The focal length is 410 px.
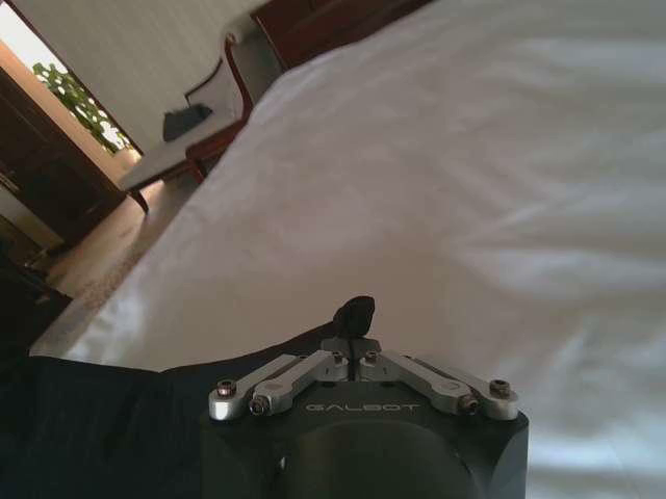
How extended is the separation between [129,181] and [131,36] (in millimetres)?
1232

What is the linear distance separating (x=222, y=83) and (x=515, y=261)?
3538 millimetres

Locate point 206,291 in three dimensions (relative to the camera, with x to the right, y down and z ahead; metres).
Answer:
(-0.174, 0.055, 0.583)

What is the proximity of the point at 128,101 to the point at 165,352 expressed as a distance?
13.365 feet

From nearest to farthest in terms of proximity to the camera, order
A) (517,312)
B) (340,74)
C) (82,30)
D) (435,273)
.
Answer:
(517,312) < (435,273) < (340,74) < (82,30)

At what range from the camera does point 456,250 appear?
40.6 centimetres

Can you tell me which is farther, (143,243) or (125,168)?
(125,168)

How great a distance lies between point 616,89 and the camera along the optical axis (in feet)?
1.438

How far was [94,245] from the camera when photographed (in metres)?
3.921

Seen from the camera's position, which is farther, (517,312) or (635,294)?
(517,312)

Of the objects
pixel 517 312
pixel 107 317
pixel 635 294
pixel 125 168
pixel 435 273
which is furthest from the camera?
pixel 125 168

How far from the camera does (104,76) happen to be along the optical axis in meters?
3.749

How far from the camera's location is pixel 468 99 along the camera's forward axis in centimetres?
59.7

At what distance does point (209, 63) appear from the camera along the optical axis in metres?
3.480

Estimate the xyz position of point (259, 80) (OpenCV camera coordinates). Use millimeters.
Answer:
(-500, -1258, 2953)

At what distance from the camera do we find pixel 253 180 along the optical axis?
2.701 feet

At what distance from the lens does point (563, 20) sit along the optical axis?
0.617 meters

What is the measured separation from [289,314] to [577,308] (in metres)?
0.285

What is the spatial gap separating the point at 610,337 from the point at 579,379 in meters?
0.037

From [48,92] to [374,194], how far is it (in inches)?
198.87

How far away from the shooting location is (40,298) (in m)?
3.090

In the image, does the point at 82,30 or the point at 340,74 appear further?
the point at 82,30

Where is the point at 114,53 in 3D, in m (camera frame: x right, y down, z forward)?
(-1.896, -1.777, 3.584)
